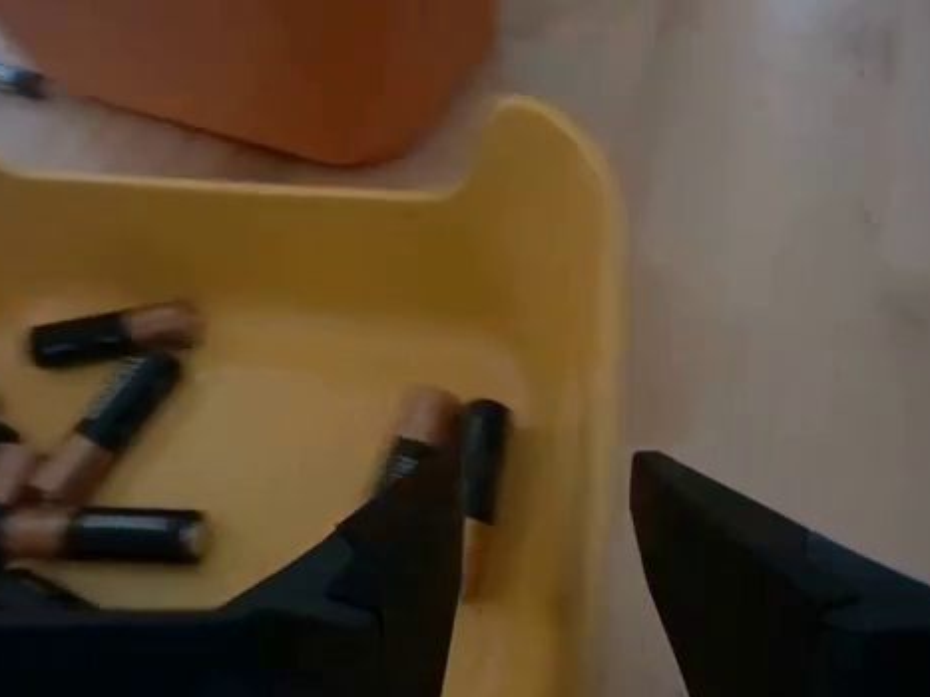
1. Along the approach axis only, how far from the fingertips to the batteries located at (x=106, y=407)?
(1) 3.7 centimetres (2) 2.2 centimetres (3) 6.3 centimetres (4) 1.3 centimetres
3
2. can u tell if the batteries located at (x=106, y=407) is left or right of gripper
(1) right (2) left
2
